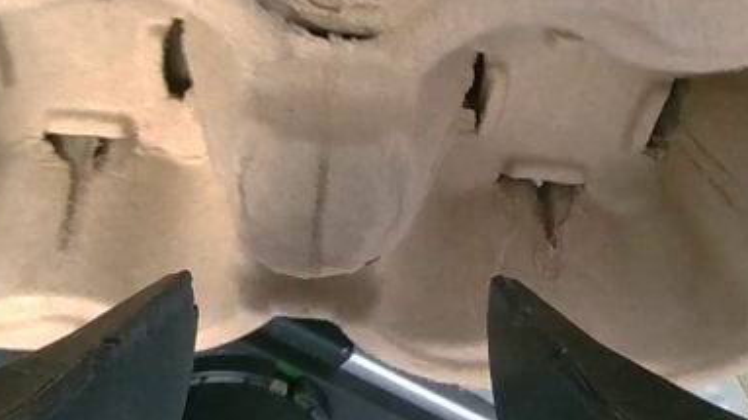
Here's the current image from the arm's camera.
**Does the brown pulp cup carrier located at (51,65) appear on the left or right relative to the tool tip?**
left

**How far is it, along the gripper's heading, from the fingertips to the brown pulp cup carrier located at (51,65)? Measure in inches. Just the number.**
2.0

